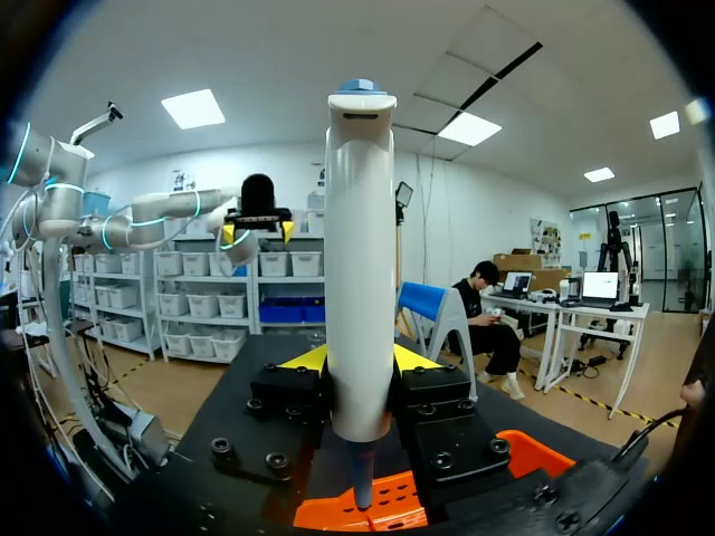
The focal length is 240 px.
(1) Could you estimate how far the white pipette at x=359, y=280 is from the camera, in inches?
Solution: That's 3.0 inches.
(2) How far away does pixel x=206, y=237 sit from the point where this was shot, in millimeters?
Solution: Close to 1990 millimeters.
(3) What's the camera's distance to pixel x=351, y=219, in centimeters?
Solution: Pixel x=351, y=219 sits about 7.4 centimeters away.
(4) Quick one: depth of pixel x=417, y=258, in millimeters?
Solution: 2994 millimeters from the camera.
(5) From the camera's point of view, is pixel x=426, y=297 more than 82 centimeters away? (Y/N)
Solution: N
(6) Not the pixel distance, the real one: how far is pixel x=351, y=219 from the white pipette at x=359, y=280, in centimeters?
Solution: 2.0 centimeters or so.
